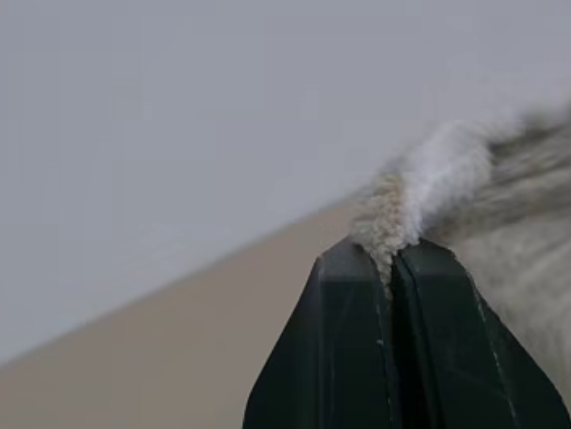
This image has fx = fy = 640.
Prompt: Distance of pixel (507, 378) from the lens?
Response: 0.064 m

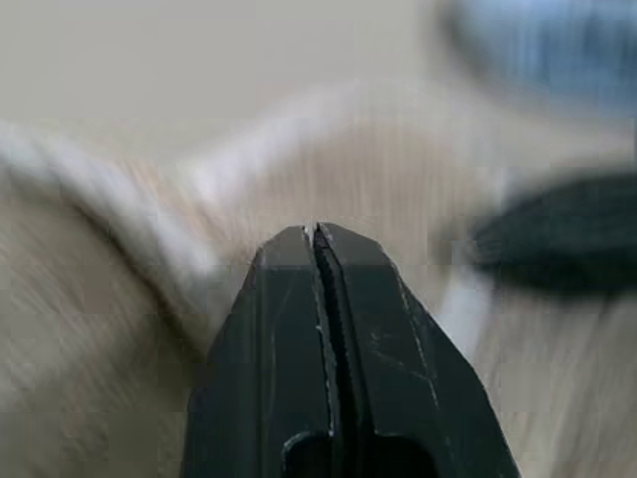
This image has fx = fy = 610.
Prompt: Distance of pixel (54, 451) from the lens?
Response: 0.080 m

